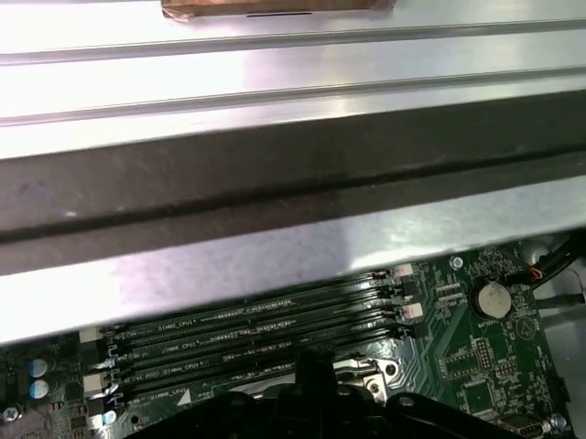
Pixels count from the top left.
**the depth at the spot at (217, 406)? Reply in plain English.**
Relative to the camera, the spot at (217, 406) sits at a depth of 10.3 cm.

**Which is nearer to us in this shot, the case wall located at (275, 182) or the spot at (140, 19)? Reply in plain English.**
Comparing the case wall located at (275, 182) and the spot at (140, 19), the smaller distance from the camera belongs to the case wall located at (275, 182).

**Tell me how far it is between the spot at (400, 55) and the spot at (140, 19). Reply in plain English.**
The direct distance between the spot at (400, 55) and the spot at (140, 19) works out to 16.9 cm.

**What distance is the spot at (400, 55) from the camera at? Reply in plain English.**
Seen from the camera, the spot at (400, 55) lies at a depth of 24.4 cm.

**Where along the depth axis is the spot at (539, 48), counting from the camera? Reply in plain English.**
The depth of the spot at (539, 48) is 25.8 cm.

